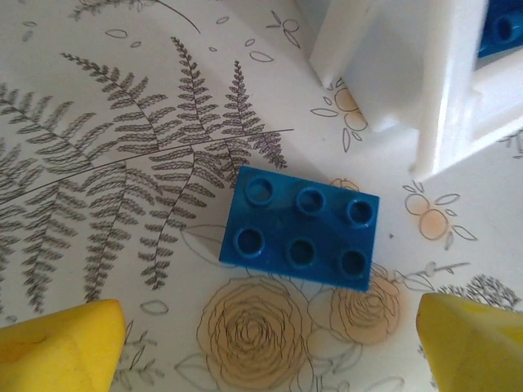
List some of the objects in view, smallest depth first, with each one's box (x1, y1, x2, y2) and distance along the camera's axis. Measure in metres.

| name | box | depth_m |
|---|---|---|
| white plastic container | [297, 0, 523, 180] | 0.089 |
| blue toy brick | [220, 167, 379, 292] | 0.099 |
| blue toy brick | [478, 0, 523, 58] | 0.106 |

